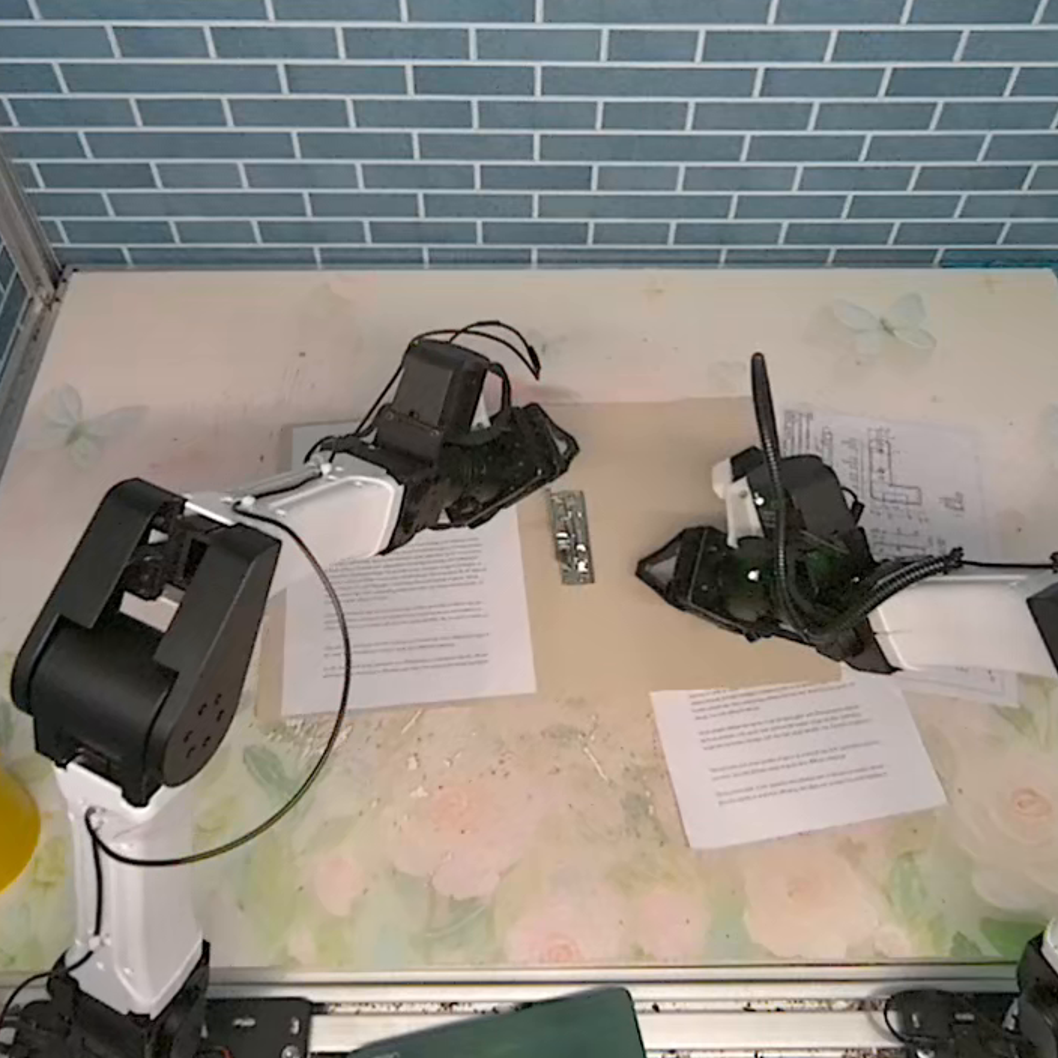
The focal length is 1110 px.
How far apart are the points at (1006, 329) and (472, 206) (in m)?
0.604
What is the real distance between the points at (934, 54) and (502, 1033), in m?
0.916
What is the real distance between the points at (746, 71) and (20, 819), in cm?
91.2
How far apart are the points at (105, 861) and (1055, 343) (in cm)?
105.1
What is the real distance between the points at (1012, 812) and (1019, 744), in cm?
5.7
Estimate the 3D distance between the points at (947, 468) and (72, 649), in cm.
83.2
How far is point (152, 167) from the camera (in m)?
1.176
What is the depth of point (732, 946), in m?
0.804
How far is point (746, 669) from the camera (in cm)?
92.6
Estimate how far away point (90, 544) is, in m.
0.548
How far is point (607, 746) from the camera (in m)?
0.896
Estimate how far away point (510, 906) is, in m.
0.820
